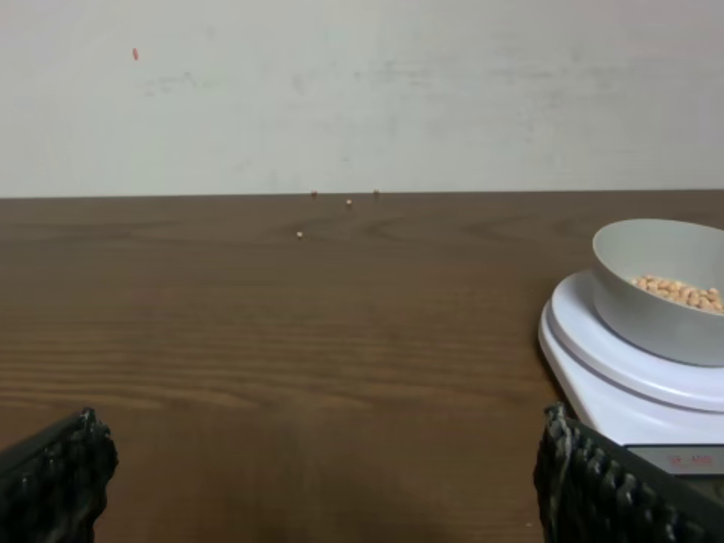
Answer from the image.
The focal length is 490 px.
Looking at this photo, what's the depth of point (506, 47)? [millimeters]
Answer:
~535 millimeters
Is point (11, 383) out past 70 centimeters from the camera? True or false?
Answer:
False
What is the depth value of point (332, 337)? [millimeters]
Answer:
~368 millimeters
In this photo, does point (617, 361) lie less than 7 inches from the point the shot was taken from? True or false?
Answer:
False
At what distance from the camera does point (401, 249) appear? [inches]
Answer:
~19.1 inches
